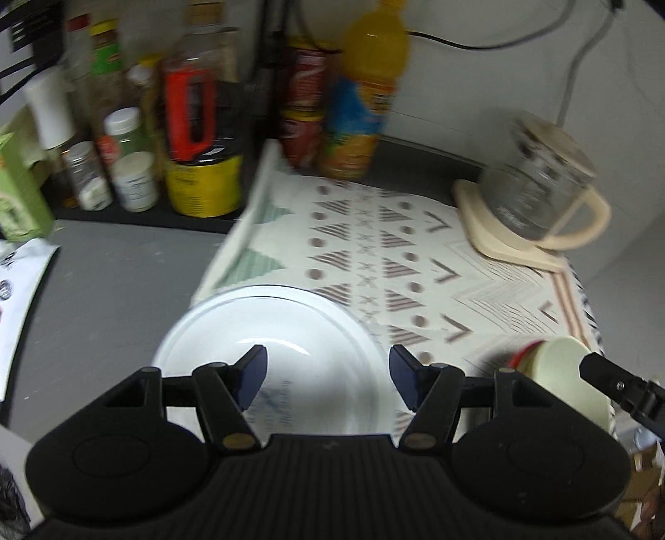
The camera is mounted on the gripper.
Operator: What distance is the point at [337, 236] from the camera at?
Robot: 37.8 centimetres
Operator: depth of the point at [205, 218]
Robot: 32.9 centimetres
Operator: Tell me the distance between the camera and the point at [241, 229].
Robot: 31.6 centimetres
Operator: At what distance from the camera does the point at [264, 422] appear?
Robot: 24.5 centimetres
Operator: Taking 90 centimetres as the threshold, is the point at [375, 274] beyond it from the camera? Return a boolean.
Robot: false
